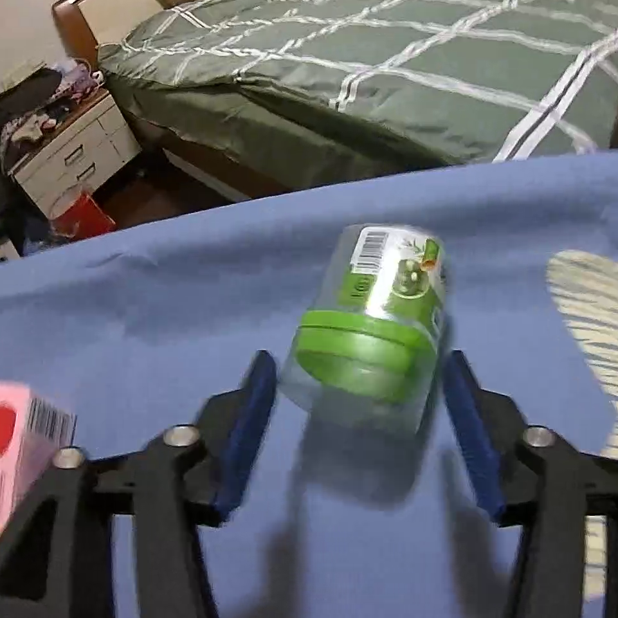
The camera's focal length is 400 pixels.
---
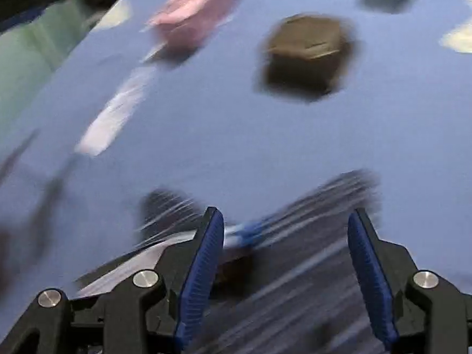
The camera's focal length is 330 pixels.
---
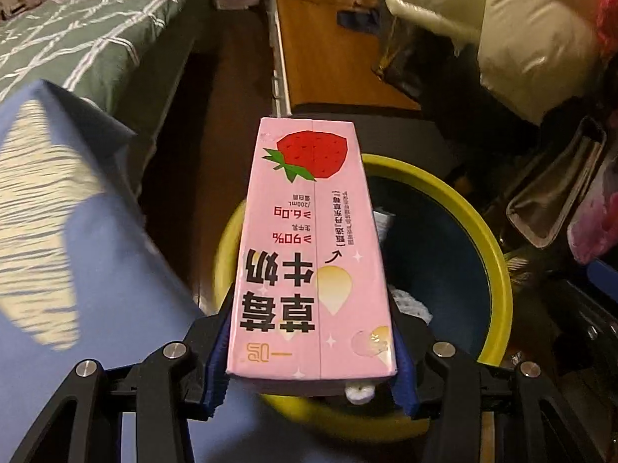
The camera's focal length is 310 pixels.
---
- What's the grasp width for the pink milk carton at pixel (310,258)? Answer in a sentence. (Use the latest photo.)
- I'd estimate 0.049 m.
